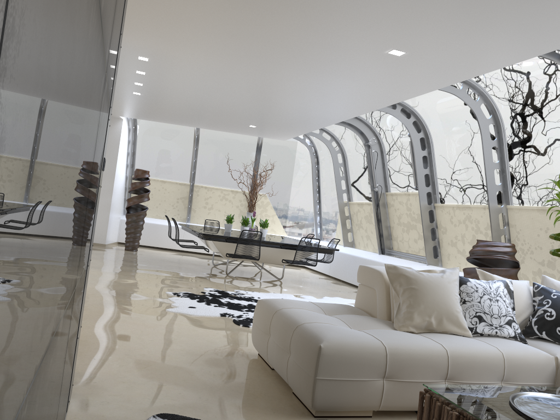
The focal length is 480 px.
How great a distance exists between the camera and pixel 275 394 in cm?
321

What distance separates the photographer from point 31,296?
0.70 metres

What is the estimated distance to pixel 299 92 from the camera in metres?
6.61

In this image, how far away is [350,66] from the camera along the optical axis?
5.28 m

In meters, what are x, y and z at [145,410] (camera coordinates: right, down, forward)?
(-0.75, 1.11, 2.69)

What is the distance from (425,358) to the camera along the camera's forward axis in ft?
10.1

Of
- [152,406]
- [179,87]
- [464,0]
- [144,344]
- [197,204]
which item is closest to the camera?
[152,406]

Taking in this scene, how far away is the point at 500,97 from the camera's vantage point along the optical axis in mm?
6143

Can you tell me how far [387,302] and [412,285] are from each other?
0.34 m

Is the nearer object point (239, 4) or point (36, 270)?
point (36, 270)

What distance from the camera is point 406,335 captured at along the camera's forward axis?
329cm

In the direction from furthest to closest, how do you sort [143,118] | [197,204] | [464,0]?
[197,204], [143,118], [464,0]

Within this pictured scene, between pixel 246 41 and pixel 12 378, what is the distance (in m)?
4.73

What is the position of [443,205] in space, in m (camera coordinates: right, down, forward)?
(2.58, -0.06, 7.66)

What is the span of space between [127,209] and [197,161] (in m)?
2.23

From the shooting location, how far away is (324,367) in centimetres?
284

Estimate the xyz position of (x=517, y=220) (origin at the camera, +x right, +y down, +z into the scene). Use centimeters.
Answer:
(308, 14, 628)

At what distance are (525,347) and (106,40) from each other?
11.0 feet

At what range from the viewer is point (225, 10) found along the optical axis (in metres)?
4.26

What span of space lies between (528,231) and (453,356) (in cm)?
369

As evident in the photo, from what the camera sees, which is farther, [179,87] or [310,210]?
[310,210]

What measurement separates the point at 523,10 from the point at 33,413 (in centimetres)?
391

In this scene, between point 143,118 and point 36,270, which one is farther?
point 143,118
